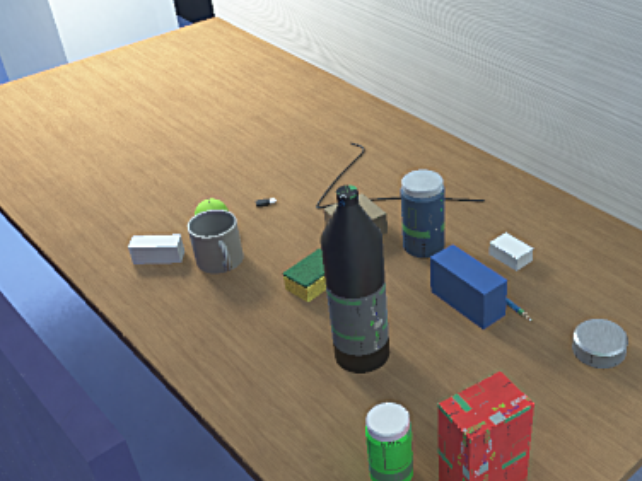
For this photo, is the jar seen at <424, 214> or the can seen at <600, 343> closer to the camera?
A) the jar B) the can
B
For this photo, is the block seen at <468, 285> or the surface at <198, 220> closer to the camera?
A) the surface at <198, 220> B) the block seen at <468, 285>
B
For this photo, is the surface at <385, 435> or the surface at <593, 319> closer to the camera?
A) the surface at <593, 319> B) the surface at <385, 435>
B
For this photo, is the surface at <209, 185> or the surface at <369, 304> closer to the camera?
A) the surface at <369, 304> B) the surface at <209, 185>
A
For this photo, is the bottle seen at <356, 285> or the surface at <180, 239> closer to the camera?
A) the surface at <180, 239> B) the bottle seen at <356, 285>
B
